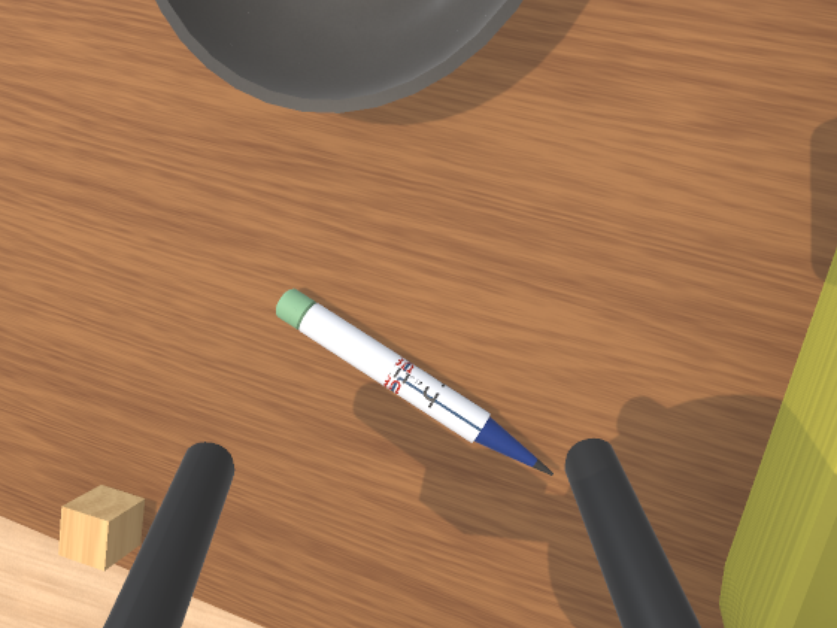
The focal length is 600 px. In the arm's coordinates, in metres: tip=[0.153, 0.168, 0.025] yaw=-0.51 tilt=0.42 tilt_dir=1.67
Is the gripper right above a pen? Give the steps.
Pen: pixel (400, 376)
Going straight down, the gripper lands at: (432, 413)
Error right in the image ≈ -0.009 m
Error up in the image ≈ 0.011 m
Image right, in the arm's axes = (cos(yaw), sin(yaw)) = (cos(-0.51), sin(-0.51)) = (0.873, -0.488)
Image up, in the arm's axes = (-sin(yaw), cos(yaw)) = (0.488, 0.873)
Move = error right × image right + error up × image up = -0.009 × (0.873, -0.488) + 0.011 × (0.488, 0.873) = (-0.002, 0.014) m
Target = tip + move = (0.153, 0.168) + (-0.002, 0.014) = (0.151, 0.182) m
Distance to move = √((-0.002)² + 0.014²) = 0.014 m
Lined up (within 0.02 m)? 0.014 < 0.02, so yes
